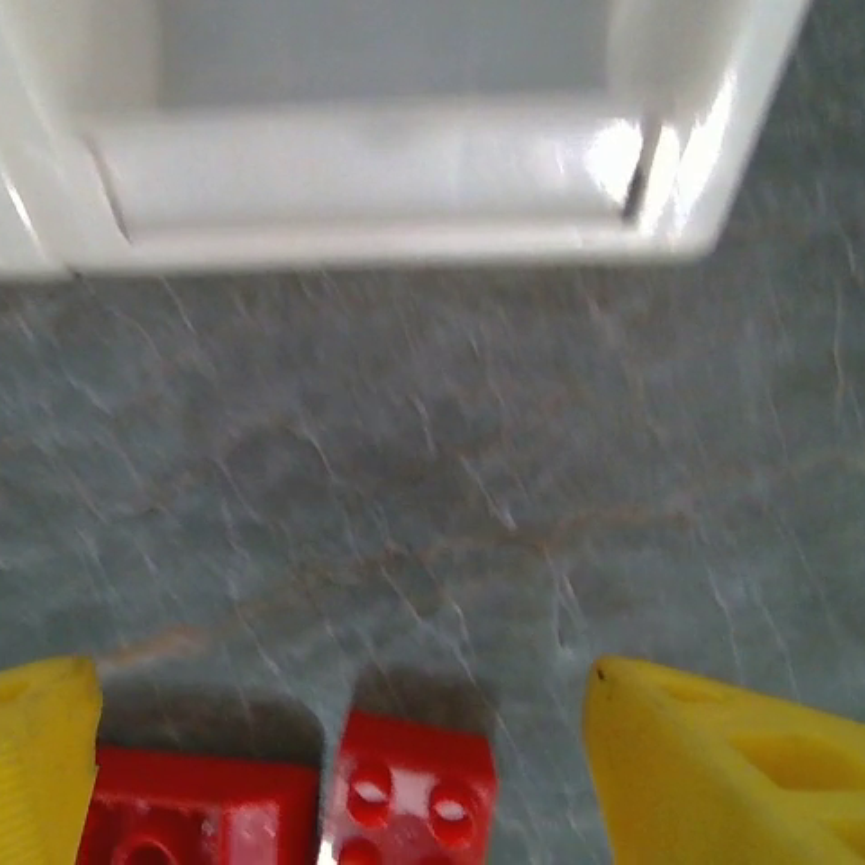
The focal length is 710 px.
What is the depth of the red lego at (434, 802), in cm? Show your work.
Actual size ≈ 3.0 cm
Edge pixels: (333, 786), (490, 812)
Apparent size = √((490 - 333)² + (812 - 786)²) = 159 px
Depth = focal length × actual size / apparent size = 710 × 3.0 / 159 = 13.4 cm
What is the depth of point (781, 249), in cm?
14.8
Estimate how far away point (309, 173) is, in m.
0.119
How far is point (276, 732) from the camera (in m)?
0.159
